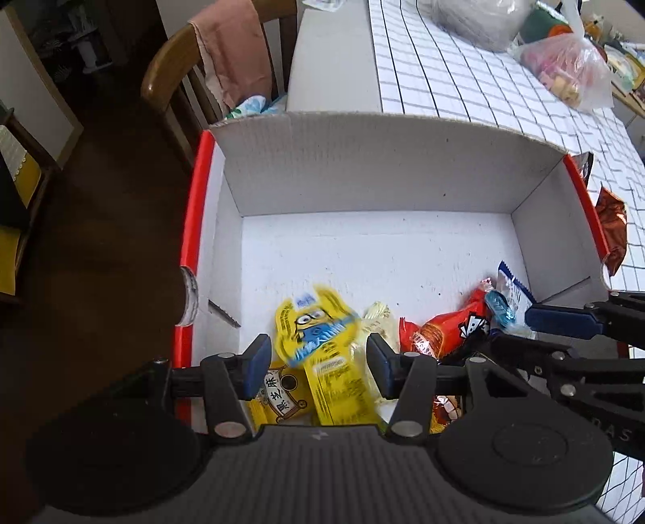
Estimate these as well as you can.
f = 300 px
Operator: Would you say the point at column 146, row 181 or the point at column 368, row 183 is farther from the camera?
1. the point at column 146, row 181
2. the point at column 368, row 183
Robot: 1
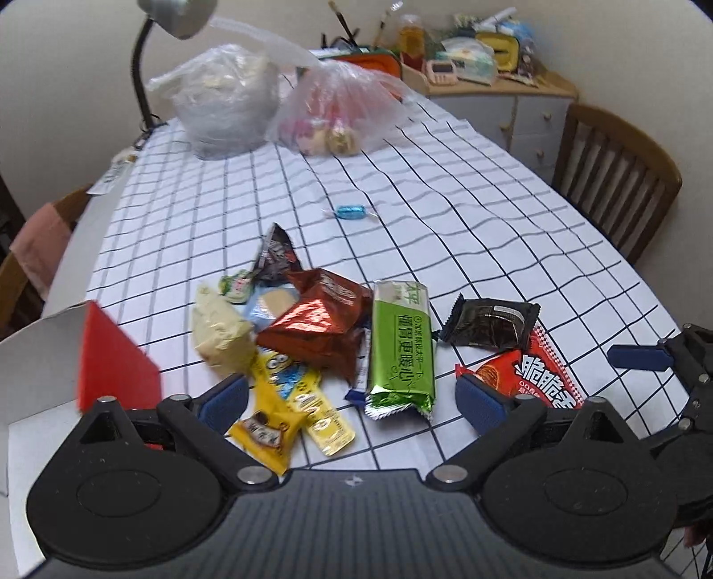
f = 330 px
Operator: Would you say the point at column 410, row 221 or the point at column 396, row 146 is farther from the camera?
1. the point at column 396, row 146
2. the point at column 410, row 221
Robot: 1
